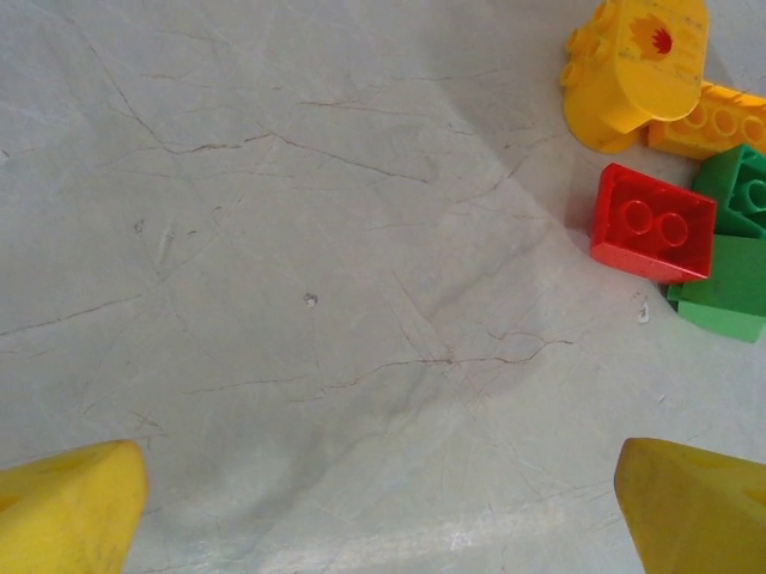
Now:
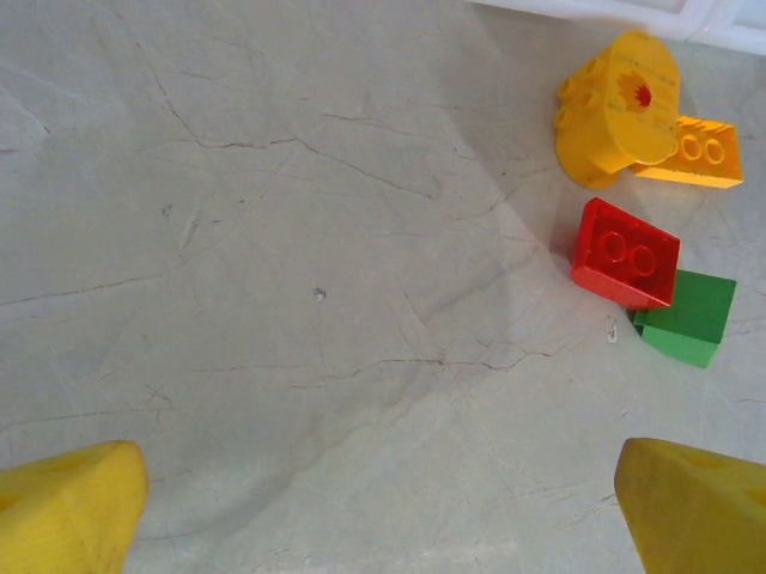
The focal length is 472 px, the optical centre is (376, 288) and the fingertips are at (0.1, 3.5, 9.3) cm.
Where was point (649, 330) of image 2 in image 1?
[686, 305]
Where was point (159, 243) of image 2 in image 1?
[134, 261]
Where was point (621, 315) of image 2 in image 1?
[652, 290]
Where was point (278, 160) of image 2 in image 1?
[254, 159]
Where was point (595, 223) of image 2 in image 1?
[613, 192]
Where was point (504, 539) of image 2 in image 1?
[533, 546]
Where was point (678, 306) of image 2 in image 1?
[716, 278]
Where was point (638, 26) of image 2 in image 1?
out of view
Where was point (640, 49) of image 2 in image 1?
out of view
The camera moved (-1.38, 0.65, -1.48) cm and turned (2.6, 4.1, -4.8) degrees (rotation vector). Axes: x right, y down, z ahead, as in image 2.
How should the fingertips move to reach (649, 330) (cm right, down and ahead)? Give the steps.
Match in image 1: (686, 305)
Lens distortion: small
Corrected for the turn = (686, 305) rotated by (-2.6, -4.1, 4.8) degrees = (638, 349)
Disparity in y = 349 - 330 = 19 px
Pixels from centre = 349 - 288 = 61 px
Depth = (focal length * move down - pixels from centre * move ahead) / disparity = (472 * 0.65 - 61 * (-1.48)) / 19 = (306.8 - (-90.28)) / 19 = 397.08 / 19 = 20.9 cm
Right of the camera ≈ 12.3 cm
Down from the camera ≈ 1.9 cm
From the fingertips = (right, down, depth) - fingertips = (12.3, 1.9, 20.9) - (0.1, 3.5, 9.3) = (12.2, -1.6, 11.6) cm
Between the fingers? no
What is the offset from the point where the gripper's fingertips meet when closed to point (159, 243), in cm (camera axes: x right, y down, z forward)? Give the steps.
Match in image 1: (134, 261)
Lens distortion: small
Corrected for the turn = (134, 261) rotated by (-2.6, -4.1, 4.8) degrees = (93, 259)
Disparity in x = 93 - 159 = -66 px
Pixels from centre = 93 - 376 = -283 px
Depth = (focal length * move right - pixels from centre * move ahead) / disparity = (472 * (-1.38) - (-283) * (-1.48)) / (-66) = (-651.36 - 418.84) / (-66) = -1070.2 / (-66) = 16.2 cm
Right of the camera = (x - centre x) * depth / focal length = (159 - 376) * 16.2 / 472 = -7.4 cm
Down from the camera = (y - centre y) * depth / focal length = (243 - 288) * 16.2 / 472 = -1.5 cm
From the fingertips = (right, down, depth) - fingertips = (-7.4, -1.5, 16.2) - (0.1, 3.5, 9.3) = (-7.5, -5.0, 6.9) cm
Between the fingers? no
